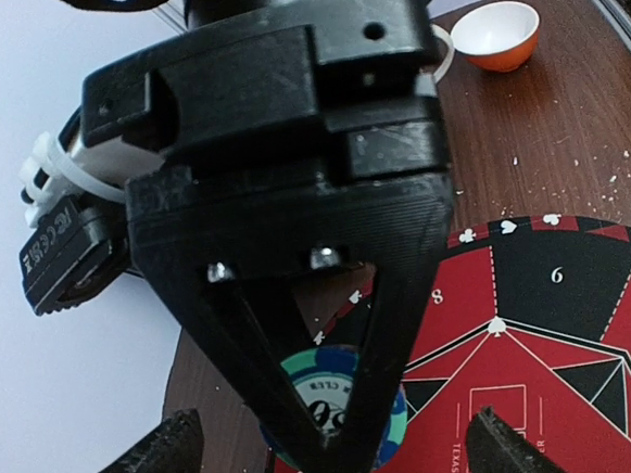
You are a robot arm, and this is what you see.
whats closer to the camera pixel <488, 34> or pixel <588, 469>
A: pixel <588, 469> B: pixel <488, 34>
A
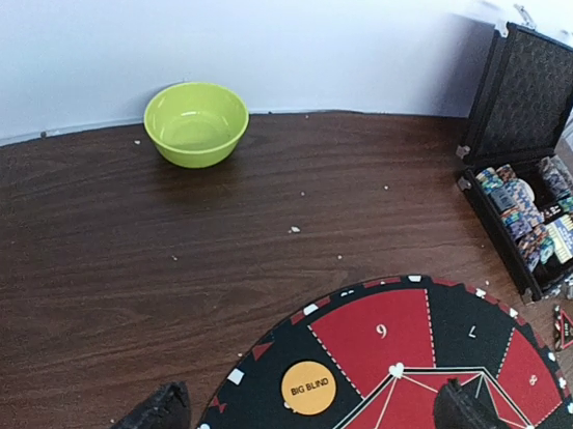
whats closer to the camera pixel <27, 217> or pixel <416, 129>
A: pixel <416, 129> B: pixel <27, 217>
B
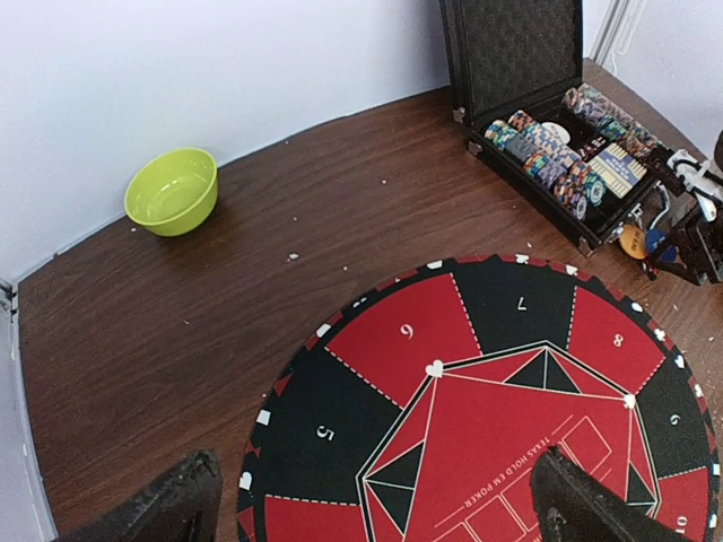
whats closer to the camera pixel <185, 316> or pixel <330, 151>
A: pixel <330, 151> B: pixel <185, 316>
B
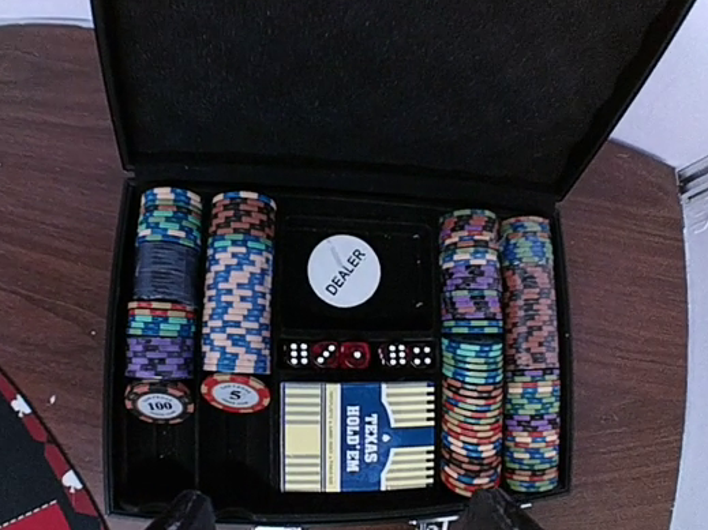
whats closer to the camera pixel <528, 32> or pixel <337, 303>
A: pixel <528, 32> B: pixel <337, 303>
A
